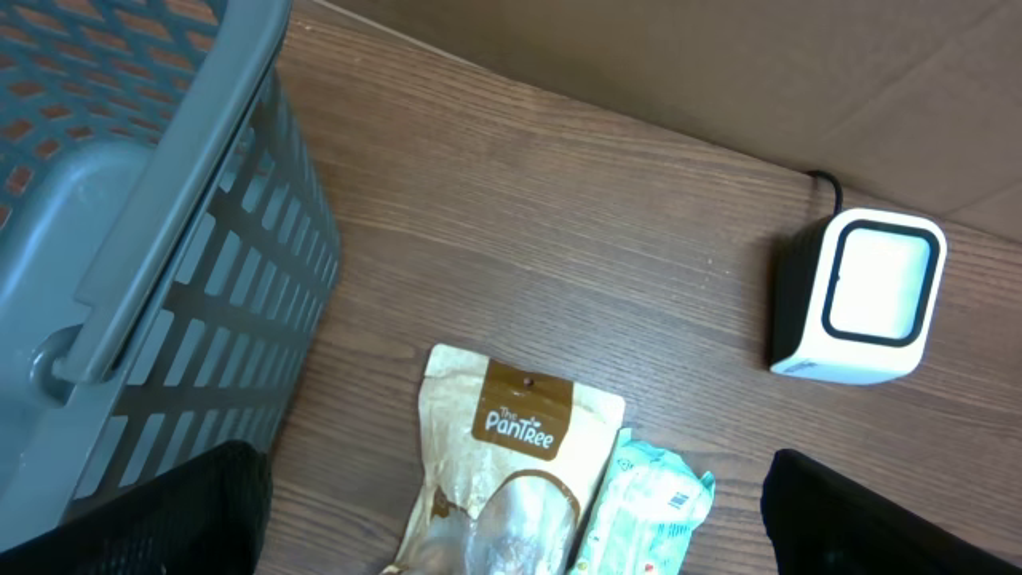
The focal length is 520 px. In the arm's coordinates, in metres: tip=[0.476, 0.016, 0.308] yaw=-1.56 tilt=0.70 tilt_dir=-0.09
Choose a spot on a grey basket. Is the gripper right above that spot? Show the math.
Grey basket: at (171, 240)
Where the gripper would land: (475, 431)
Gap right in the picture ~ -0.093 m
Gap up in the picture ~ 0.058 m
Picture right, in the arm's axes = (cos(yaw), sin(yaw)) = (cos(-1.56), sin(-1.56)) = (0.011, -1.000)
Picture up, in the arm's axes = (-sin(yaw), cos(yaw)) = (1.000, 0.011)
Move = gap right * picture right + gap up * picture up = -0.093 * (0.011, -1.000) + 0.058 * (1.000, 0.011) = (0.057, 0.094) m
Goal = tip + move = (0.476, 0.016) + (0.057, 0.094) = (0.533, 0.110) m
Distance to move = sqrt(0.057**2 + 0.094**2) = 0.110 m
Lined up (within 0.02 m)? 0.110 >= 0.02, so no
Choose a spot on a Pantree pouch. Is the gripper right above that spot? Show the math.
Pantree pouch: at (519, 425)
Where the gripper would land: (475, 431)
Gap right in the picture ~ 0.031 m
Gap up in the picture ~ 0.005 m
Picture right, in the arm's axes = (cos(yaw), sin(yaw)) = (cos(-1.56), sin(-1.56)) = (0.011, -1.000)
Picture up, in the arm's axes = (-sin(yaw), cos(yaw)) = (1.000, 0.011)
Move = gap right * picture right + gap up * picture up = 0.031 * (0.011, -1.000) + 0.005 * (1.000, 0.011) = (0.005, -0.031) m
Goal = tip + move = (0.476, 0.016) + (0.005, -0.031) = (0.481, -0.015) m
Distance to move = sqrt(0.005**2 + (-0.031)**2) = 0.031 m
Lined up (within 0.02 m)? 0.031 >= 0.02, so no
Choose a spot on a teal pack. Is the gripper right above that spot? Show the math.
Teal pack: at (655, 500)
Where the gripper would land: (475, 431)
Gap right in the picture ~ 0.131 m
Gap up in the picture ~ -0.047 m
Picture right, in the arm's axes = (cos(yaw), sin(yaw)) = (cos(-1.56), sin(-1.56)) = (0.011, -1.000)
Picture up, in the arm's axes = (-sin(yaw), cos(yaw)) = (1.000, 0.011)
Move = gap right * picture right + gap up * picture up = 0.131 * (0.011, -1.000) + (-0.047) * (1.000, 0.011) = (-0.046, -0.132) m
Goal = tip + move = (0.476, 0.016) + (-0.046, -0.132) = (0.430, -0.116) m
Distance to move = sqrt((-0.046)**2 + (-0.132)**2) = 0.140 m
Lined up (within 0.02 m)? 0.140 >= 0.02, so no
